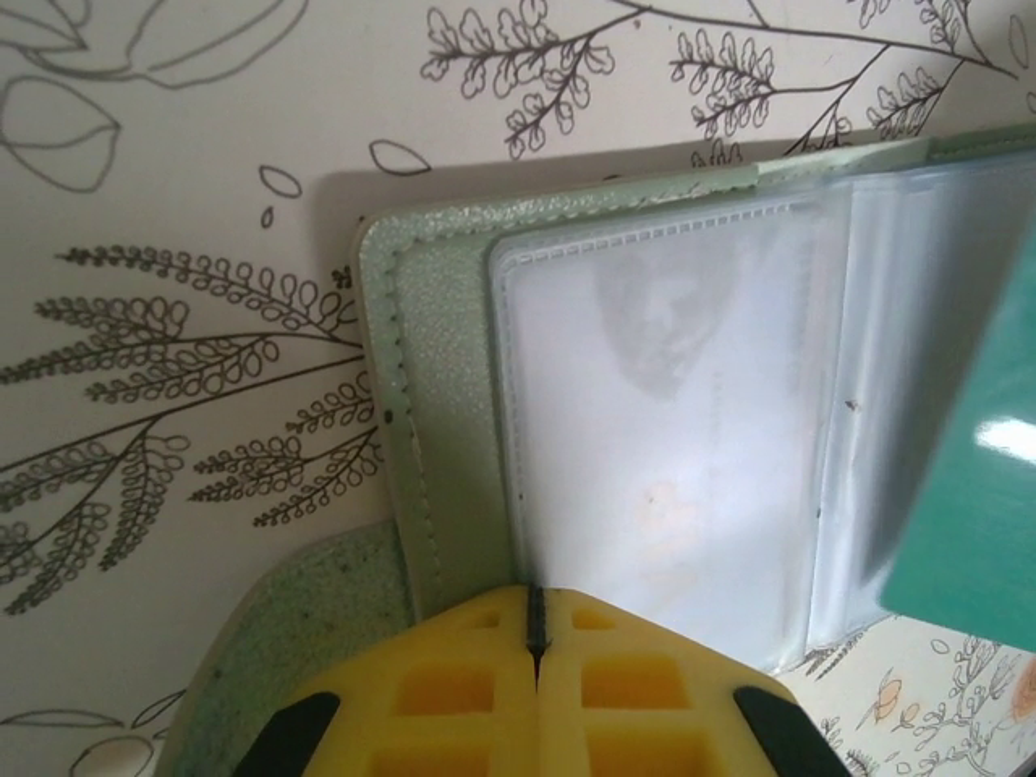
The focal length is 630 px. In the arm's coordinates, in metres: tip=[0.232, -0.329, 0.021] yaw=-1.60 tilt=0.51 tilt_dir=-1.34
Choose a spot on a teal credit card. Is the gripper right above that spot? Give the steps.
Teal credit card: at (965, 562)
Where the gripper would land: (515, 596)
Error right in the image ≈ 0.084 m
Error up in the image ≈ -0.009 m (measured in the arm's xy plane; from this camera angle, the point appears above the landing spot)
Image right, in the arm's axes = (cos(yaw), sin(yaw)) = (cos(-1.60), sin(-1.60)) = (-0.029, -1.000)
Image up, in the arm's axes = (-sin(yaw), cos(yaw)) = (1.000, -0.029)
Move = error right × image right + error up × image up = 0.084 × (-0.029, -1.000) + (-0.009) × (1.000, -0.029) = (-0.011, -0.084) m
Goal = tip + move = (0.232, -0.329) + (-0.011, -0.084) = (0.221, -0.413) m
Distance to move = √((-0.011)² + (-0.084)²) = 0.085 m
Lined up (within 0.02 m)? 0.085 ≥ 0.02, so no
